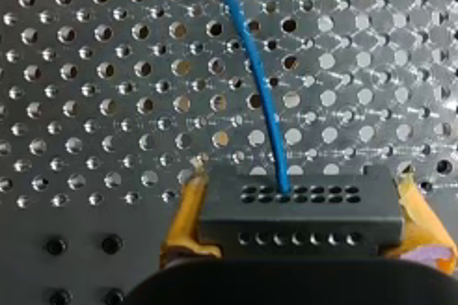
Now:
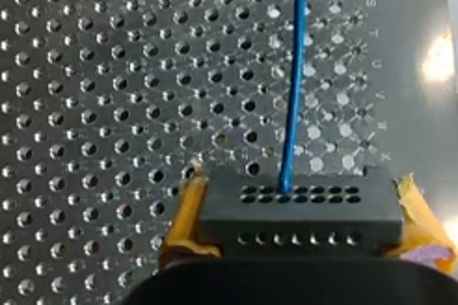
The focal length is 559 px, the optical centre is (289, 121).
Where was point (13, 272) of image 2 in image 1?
[57, 93]
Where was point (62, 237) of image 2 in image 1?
[109, 56]
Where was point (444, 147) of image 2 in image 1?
out of view
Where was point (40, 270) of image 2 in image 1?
[86, 92]
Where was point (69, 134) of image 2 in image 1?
out of view
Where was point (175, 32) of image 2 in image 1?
out of view
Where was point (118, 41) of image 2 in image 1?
out of view
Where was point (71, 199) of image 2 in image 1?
[117, 15]
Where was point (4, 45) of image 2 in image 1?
out of view
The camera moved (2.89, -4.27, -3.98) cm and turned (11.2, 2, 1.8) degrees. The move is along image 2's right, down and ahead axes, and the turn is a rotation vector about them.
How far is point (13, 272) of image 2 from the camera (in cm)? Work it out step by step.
Same point in image 1: (57, 93)
Lens distortion: small
With the camera's turn undone = (57, 93) rotated by (-11.2, -2, -1.8) degrees = (32, 211)
Shift in y = 211 - 272 = -61 px
Pixels from centre = 211 - 121 = 90 px
Depth = (focal length · move down - pixels from centre · move ahead) / shift = (559 · (-4.27) - 90 · (-3.98)) / (-61) = (-2386.93 - (-358.2)) / (-61) = -2028.73 / (-61) = 33.3 cm
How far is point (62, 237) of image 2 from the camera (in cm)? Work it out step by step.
Same point in image 1: (109, 56)
Lens distortion: small
With the camera's turn undone = (109, 56) rotated by (-11.2, -2, -1.8) degrees = (87, 172)
Shift in y = 172 - 237 = -65 px
Pixels from centre = 172 - 121 = 51 px
Depth = (focal length · move down - pixels from centre · move ahead) / shift = (559 · (-4.27) - 51 · (-3.98)) / (-65) = (-2386.93 - (-202.98)) / (-65) = -2183.95 / (-65) = 33.6 cm
